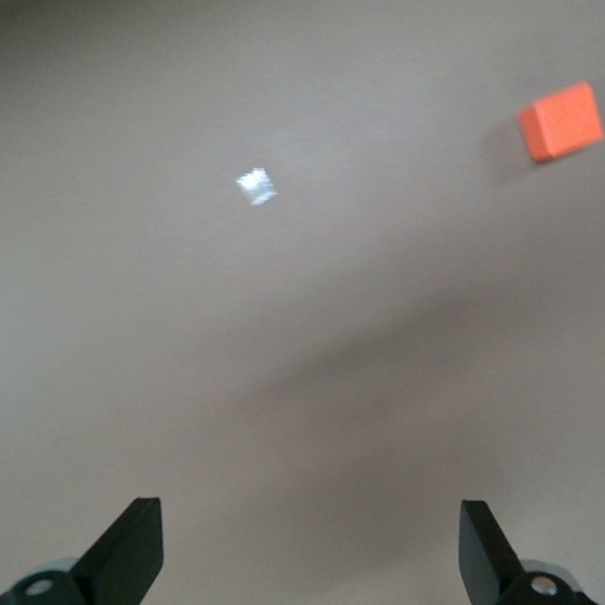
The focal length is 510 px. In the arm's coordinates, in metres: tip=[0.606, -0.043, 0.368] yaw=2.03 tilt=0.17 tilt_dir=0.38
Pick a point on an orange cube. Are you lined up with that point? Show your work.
Orange cube: at (560, 123)
Spot straight below the gripper: (339, 286)
Offset right in the picture ~ 0.202 m
Offset up in the picture ~ 0.152 m
Picture right, in the arm's axes = (cos(yaw), sin(yaw)) = (cos(2.03), sin(2.03)) = (-0.443, 0.896)
Picture up, in the arm's axes = (-sin(yaw), cos(yaw)) = (-0.896, -0.443)
Move = offset right * picture right + offset up * picture up = 0.202 * (-0.443, 0.896) + 0.152 * (-0.896, -0.443) = (-0.226, 0.114) m
New position = tip + move = (0.606, -0.043) + (-0.226, 0.114) = (0.380, 0.071) m
Distance to move = sqrt((-0.226)**2 + 0.114**2) = 0.253 m
Lined up (within 0.02 m)? 0.253 >= 0.02, so no
